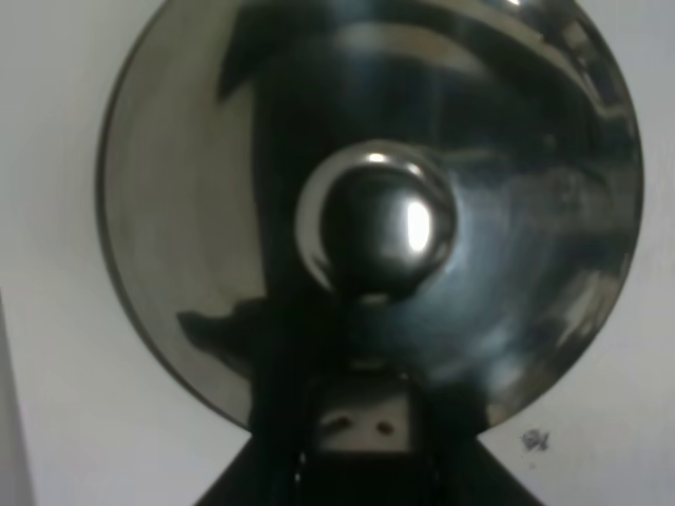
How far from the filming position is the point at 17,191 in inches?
12.45

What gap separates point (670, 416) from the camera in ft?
0.815

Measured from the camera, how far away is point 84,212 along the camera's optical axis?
1.031ft

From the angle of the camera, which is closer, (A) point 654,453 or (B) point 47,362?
(A) point 654,453

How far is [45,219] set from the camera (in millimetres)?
319

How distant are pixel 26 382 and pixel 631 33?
0.321 metres

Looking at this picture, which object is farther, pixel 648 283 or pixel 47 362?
pixel 47 362

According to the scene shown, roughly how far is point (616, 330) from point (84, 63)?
25.7cm

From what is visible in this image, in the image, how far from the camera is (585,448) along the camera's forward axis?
0.263m

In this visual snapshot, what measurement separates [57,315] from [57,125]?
0.094 metres

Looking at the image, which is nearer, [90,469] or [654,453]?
[654,453]

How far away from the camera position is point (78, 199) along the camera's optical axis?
313mm

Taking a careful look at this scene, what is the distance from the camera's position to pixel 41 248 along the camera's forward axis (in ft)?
1.055

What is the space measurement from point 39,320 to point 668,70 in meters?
0.301

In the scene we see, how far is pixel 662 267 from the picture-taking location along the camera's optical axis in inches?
9.29

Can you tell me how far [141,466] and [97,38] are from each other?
8.22 inches

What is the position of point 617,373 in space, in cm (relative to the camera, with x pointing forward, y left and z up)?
(25.2, -11.0, -4.8)

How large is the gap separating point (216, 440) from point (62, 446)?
0.293 feet

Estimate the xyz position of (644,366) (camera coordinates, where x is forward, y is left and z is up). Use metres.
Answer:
(0.248, -0.118, -0.044)

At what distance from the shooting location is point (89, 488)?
1.117 feet

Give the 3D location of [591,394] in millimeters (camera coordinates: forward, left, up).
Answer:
(258, -101, -57)
